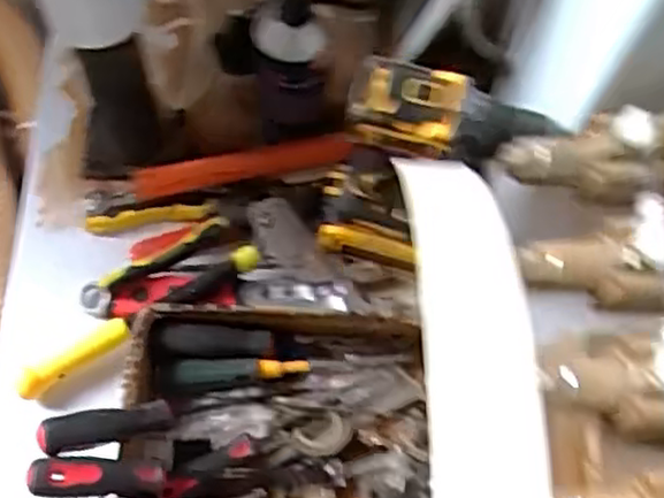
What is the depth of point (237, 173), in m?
0.768
